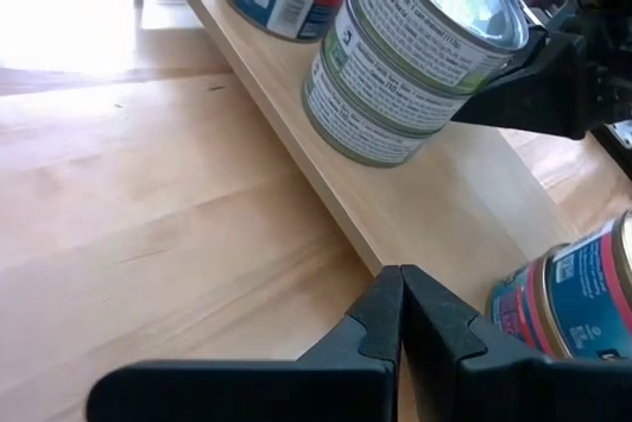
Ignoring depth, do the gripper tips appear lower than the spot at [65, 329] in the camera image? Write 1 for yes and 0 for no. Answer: 0
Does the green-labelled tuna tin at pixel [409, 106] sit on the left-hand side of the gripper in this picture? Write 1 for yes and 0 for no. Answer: 0
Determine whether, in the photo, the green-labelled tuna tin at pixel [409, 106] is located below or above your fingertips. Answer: above
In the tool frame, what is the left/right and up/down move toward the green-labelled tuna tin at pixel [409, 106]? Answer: right 1.1 cm, up 4.1 cm
